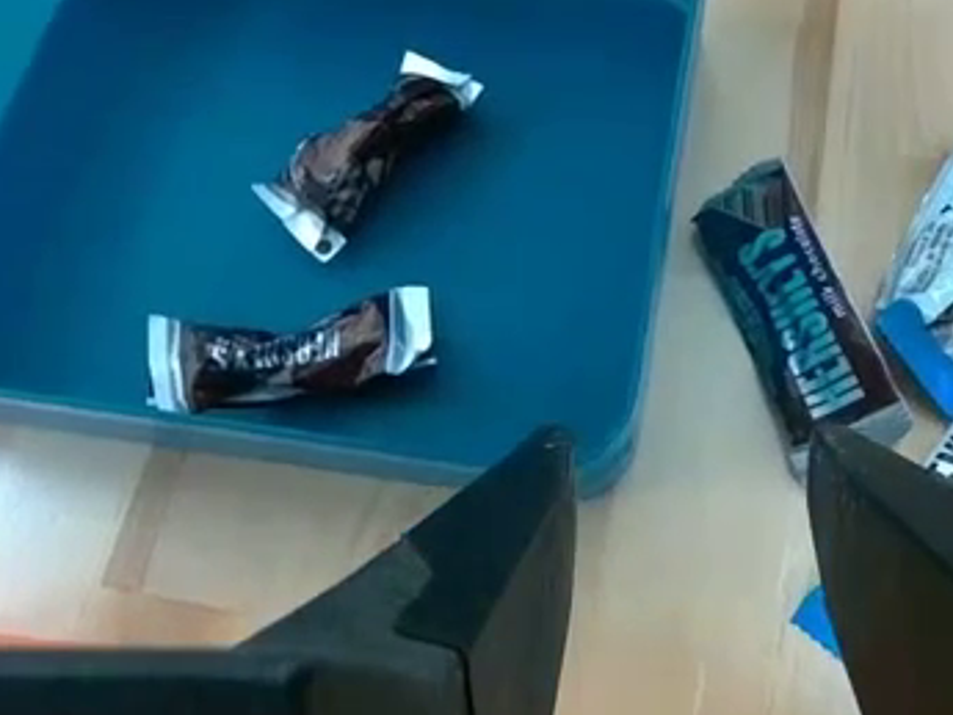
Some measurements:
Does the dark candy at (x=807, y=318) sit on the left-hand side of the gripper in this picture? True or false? False.
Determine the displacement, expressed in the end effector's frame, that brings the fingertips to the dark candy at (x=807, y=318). 3.9 cm right, then 2.5 cm down, then 11.6 cm forward.
